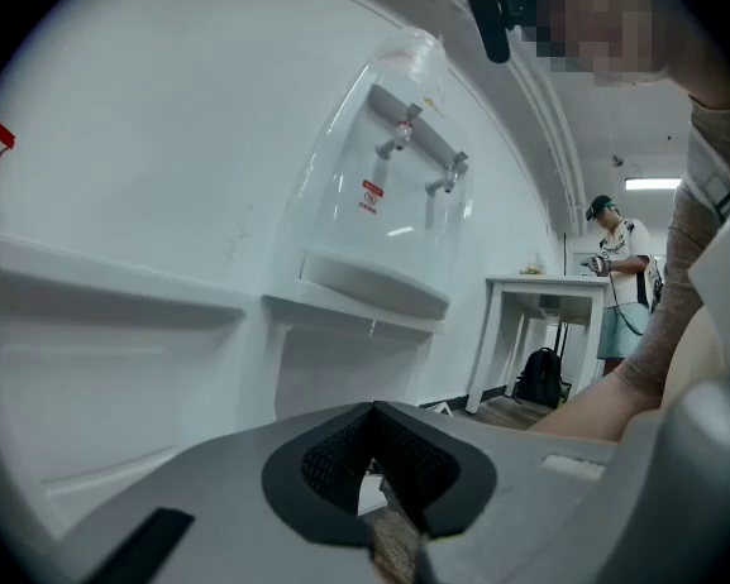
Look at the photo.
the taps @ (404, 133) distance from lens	23cm
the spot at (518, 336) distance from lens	135cm
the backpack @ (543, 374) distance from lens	121cm
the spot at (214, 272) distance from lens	36cm
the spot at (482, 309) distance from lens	97cm
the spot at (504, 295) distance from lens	97cm
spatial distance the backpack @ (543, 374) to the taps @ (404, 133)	205cm
